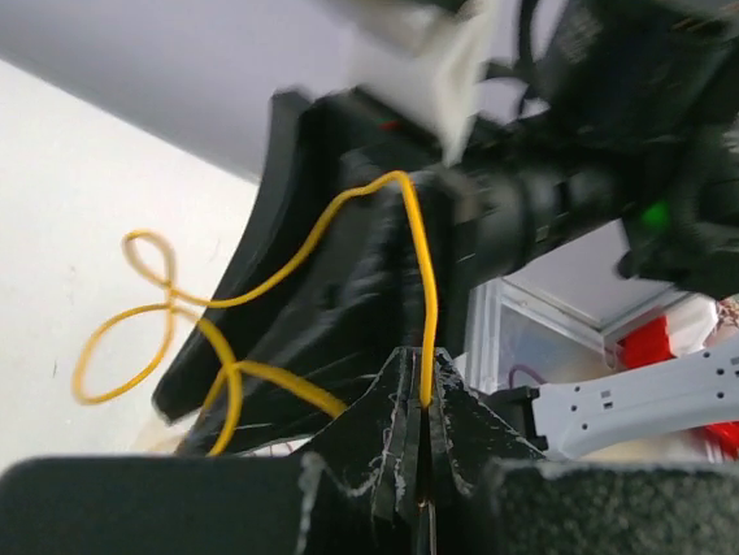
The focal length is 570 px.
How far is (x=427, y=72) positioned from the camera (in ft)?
0.524

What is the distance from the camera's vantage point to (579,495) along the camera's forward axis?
0.031 m

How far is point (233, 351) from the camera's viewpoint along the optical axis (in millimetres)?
199

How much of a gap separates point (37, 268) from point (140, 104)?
0.250m

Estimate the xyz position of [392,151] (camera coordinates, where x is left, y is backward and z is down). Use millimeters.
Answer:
(-7, -165, -37)

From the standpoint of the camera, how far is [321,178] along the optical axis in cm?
19.2

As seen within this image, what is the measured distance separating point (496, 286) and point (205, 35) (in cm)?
47.6

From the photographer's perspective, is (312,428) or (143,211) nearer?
(312,428)

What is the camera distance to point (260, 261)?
19.4 cm

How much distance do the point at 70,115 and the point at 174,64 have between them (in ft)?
0.389

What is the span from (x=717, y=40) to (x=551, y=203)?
0.242 feet

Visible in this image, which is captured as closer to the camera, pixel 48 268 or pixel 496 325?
pixel 48 268

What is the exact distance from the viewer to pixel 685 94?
0.185 m

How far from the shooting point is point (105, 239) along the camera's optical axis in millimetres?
562

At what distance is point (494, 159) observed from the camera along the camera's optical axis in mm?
200

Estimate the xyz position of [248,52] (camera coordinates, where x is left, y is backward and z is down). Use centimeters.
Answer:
(12.6, -61.6, -23.7)

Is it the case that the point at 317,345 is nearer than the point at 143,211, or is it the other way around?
the point at 317,345

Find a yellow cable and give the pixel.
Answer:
[170, 313]
